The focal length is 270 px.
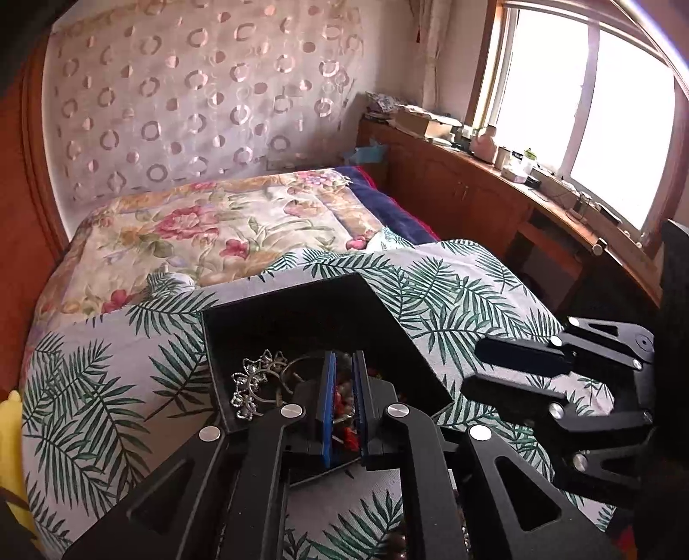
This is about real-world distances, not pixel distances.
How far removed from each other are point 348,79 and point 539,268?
1.879 m

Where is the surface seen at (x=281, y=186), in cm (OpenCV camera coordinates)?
(-28.7, -49.0, 112.3)

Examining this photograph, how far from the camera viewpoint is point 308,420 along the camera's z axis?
7.8cm

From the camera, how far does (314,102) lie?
1.564 m

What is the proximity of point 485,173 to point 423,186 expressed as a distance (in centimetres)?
46.4

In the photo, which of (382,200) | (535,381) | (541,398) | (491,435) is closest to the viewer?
(491,435)

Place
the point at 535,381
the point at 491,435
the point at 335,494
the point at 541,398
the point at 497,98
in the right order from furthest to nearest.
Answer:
the point at 497,98 > the point at 535,381 > the point at 335,494 > the point at 541,398 > the point at 491,435

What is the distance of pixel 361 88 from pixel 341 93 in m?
0.187

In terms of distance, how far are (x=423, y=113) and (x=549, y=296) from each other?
138.0 centimetres

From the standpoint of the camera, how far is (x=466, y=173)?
1224mm

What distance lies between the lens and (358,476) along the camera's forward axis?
0.151 meters

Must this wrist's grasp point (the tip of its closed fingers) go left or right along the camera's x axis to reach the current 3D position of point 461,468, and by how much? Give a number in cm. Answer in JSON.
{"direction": "right", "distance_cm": 3.5}

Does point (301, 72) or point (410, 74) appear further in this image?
point (410, 74)

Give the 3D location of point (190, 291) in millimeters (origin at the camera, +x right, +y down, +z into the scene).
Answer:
(-163, -2, 248)

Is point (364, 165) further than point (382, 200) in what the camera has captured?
Yes

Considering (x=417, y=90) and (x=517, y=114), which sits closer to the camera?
(x=517, y=114)

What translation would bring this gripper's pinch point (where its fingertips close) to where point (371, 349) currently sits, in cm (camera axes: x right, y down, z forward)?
(2.2, 1.0, 7.7)

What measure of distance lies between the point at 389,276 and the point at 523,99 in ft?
6.147

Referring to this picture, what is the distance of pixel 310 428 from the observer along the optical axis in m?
0.075

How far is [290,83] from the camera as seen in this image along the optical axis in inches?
54.65

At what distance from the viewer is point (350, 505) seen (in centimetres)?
13.5

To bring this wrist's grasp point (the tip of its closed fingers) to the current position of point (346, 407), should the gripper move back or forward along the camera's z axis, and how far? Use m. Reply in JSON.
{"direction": "forward", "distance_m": 0.034}

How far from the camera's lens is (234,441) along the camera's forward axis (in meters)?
0.069

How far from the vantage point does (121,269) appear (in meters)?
0.603

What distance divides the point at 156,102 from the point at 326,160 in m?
1.402

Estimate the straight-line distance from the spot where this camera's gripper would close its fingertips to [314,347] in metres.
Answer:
0.090

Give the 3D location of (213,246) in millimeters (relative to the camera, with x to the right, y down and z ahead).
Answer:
(-404, -145, 744)
